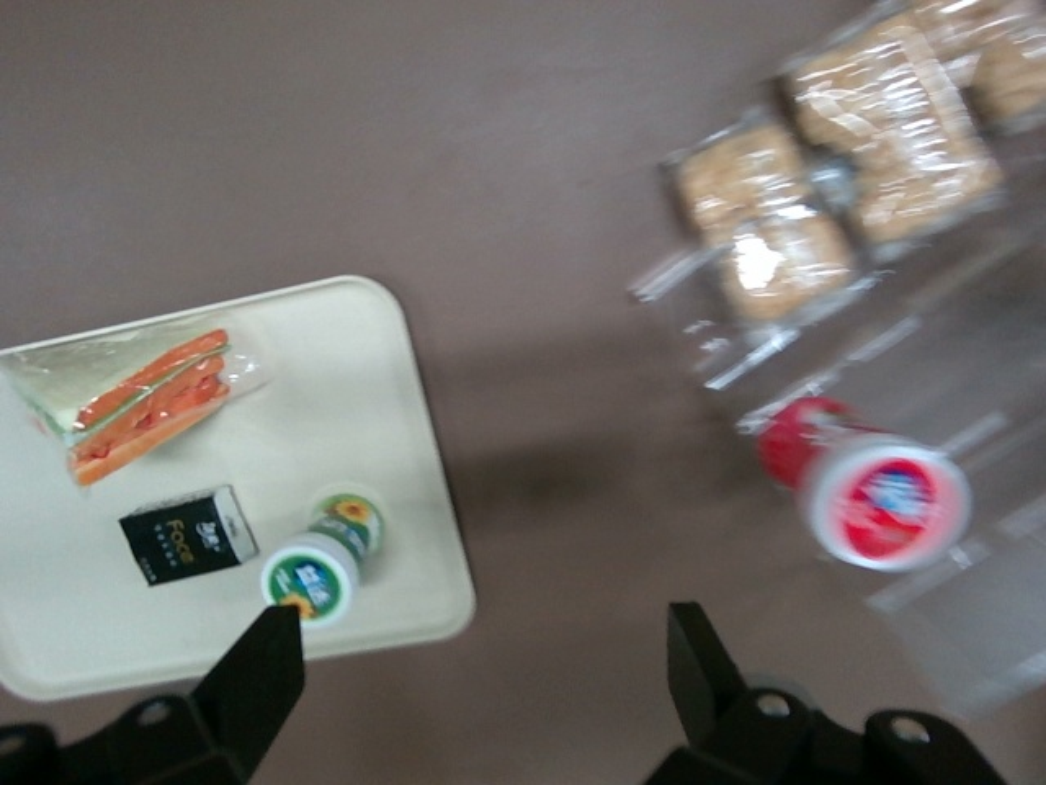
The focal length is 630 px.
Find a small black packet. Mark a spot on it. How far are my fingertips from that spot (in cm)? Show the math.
Where the fingertips would meet: pixel (490, 610), depth ≈ 15.5 cm
Small black packet: pixel (190, 535), depth ≈ 42.3 cm
Ahead = object depth − fingertip depth = 42.3 − 15.5 = 26.8 cm
Right of the fingertips ≈ -22.0 cm
Down from the fingertips ≈ 4.3 cm
Straight-line distance = √(ahead² + right² + down²) = √(26.8² + (-22.0)² + 4.3²) = 34.9 cm
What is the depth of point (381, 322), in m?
0.412
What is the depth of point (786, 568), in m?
0.445
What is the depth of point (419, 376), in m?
0.422
